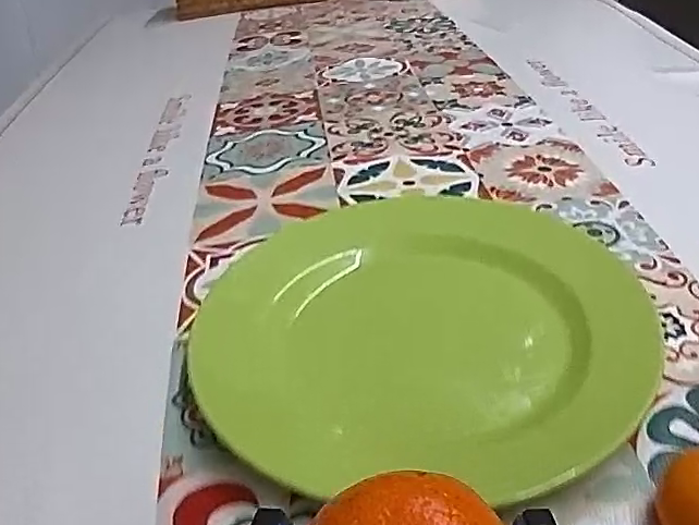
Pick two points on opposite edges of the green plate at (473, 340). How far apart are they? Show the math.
Actual size: about 21.5 cm
Edges: (190, 340), (661, 358)
Size in pixels = sqrt((661 - 190)^2 + (358 - 340)^2) = 471 px
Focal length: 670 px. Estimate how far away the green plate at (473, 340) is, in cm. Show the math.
Depth = focal length * actual size / size in pixels = 670 * 21.5 / 471 = 30.6 cm
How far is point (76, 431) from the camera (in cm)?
29.1
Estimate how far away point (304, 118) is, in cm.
56.4
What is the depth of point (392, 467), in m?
0.25
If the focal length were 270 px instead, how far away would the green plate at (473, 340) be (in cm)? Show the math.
Depth = focal length * actual size / size in pixels = 270 * 21.5 / 471 = 12.3 cm
